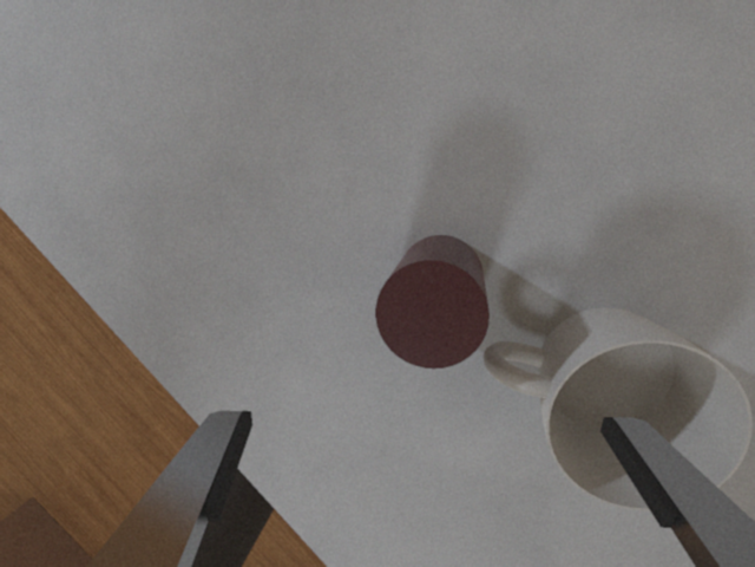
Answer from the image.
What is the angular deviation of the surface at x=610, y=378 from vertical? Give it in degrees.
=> 90
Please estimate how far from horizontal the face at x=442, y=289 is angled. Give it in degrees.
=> 0
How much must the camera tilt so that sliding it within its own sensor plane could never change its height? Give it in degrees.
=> 17
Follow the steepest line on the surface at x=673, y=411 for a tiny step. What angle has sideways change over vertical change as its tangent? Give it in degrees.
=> 7
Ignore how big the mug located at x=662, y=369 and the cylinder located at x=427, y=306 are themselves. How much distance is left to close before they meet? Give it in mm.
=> 14
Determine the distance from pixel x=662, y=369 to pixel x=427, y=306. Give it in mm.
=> 144
